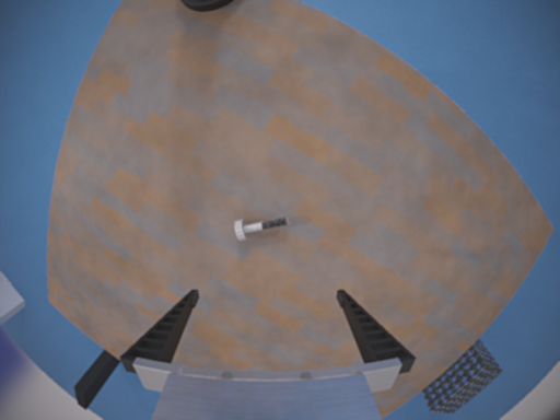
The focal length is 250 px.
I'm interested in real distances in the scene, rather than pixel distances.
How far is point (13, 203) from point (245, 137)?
2.47 metres

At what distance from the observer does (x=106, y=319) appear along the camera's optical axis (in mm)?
374

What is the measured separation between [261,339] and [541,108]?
1893 millimetres

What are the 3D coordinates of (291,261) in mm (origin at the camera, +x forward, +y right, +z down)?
(308, 14, 65)

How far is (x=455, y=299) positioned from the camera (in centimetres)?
30.9

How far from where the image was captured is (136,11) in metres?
0.23

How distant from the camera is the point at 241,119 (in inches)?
10.54

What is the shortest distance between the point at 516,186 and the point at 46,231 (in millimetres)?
2354

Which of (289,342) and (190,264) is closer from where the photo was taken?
(190,264)

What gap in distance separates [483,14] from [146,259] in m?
1.81

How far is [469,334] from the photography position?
0.33 m

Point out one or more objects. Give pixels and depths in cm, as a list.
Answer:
- bolt (245, 229): 28.3 cm

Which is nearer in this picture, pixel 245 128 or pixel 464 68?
pixel 245 128

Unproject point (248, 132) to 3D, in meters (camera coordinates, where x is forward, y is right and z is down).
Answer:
(0.271, -0.035, -0.086)

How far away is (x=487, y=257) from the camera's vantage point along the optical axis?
0.29m

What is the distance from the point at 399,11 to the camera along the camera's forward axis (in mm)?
832

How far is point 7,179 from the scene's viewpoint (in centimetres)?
123.4
